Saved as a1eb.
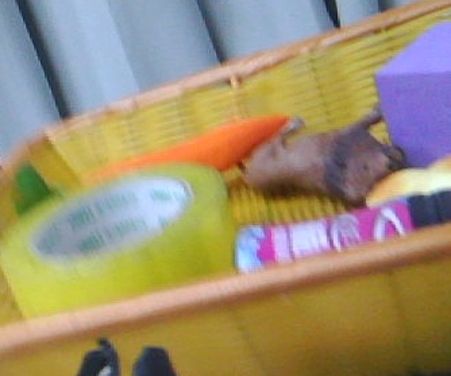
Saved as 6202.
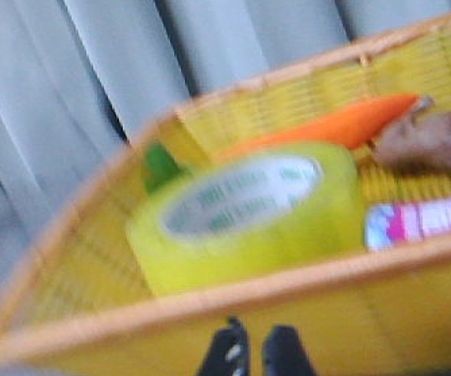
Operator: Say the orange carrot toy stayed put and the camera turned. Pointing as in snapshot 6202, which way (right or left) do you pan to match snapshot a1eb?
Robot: right
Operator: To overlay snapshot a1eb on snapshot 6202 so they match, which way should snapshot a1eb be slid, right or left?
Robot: right
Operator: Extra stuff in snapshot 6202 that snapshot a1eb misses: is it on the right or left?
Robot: left
